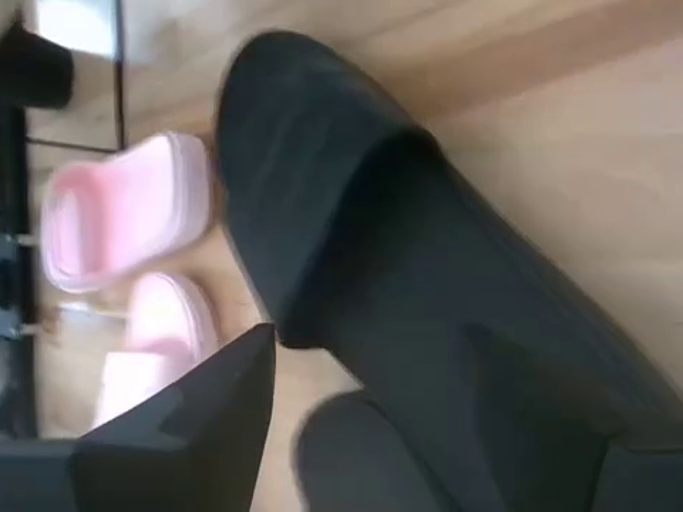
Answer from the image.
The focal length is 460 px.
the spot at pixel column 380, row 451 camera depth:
0.21 m.
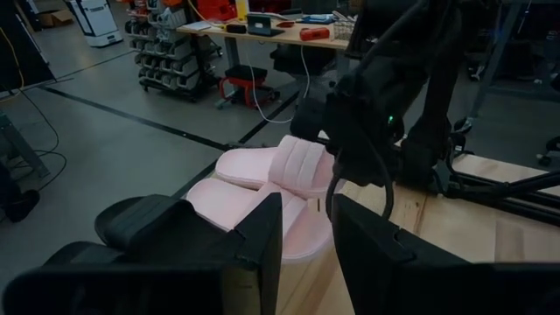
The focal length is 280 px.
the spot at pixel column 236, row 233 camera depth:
0.07 m.
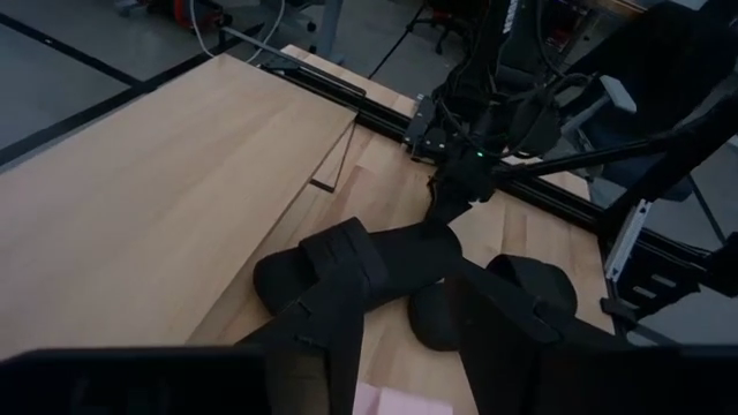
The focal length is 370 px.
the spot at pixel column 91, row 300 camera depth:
0.25 m.
